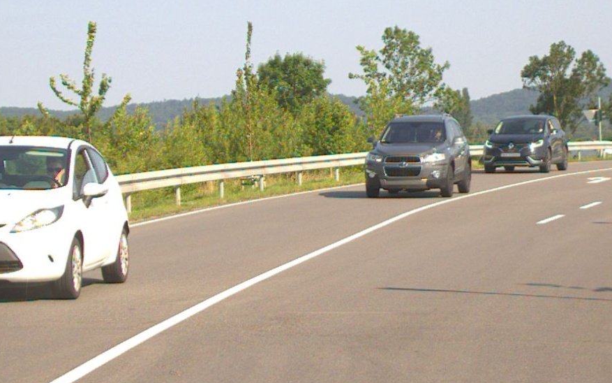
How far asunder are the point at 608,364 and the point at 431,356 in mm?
1215

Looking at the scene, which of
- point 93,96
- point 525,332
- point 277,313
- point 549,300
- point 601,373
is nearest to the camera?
point 601,373

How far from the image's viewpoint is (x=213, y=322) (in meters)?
18.4

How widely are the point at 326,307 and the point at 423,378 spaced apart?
5.59 meters

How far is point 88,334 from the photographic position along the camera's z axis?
1735 cm

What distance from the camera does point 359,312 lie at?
19.8m

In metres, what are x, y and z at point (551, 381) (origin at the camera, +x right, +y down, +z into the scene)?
(1.51, 1.15, 14.67)

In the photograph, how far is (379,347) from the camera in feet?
54.8

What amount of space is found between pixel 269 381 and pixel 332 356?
1623 millimetres

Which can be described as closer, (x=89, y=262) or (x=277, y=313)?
(x=277, y=313)

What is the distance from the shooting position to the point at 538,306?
67.0ft

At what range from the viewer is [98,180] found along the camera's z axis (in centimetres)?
2355

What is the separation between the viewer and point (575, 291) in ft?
72.7

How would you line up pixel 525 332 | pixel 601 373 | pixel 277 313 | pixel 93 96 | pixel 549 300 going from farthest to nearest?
pixel 93 96 > pixel 549 300 > pixel 277 313 > pixel 525 332 > pixel 601 373

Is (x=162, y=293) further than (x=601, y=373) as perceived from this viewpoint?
Yes

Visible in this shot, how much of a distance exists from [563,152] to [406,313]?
1982 inches

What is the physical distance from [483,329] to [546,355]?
2.12m

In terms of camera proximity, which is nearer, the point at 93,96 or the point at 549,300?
the point at 549,300

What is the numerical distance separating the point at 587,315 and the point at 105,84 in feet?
116

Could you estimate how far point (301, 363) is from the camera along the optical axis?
50.7 ft

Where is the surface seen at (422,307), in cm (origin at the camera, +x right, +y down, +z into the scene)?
(99, 98, 2029)

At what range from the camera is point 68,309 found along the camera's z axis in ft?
64.8

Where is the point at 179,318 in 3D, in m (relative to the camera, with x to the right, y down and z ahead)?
(-1.00, 0.99, 18.85)
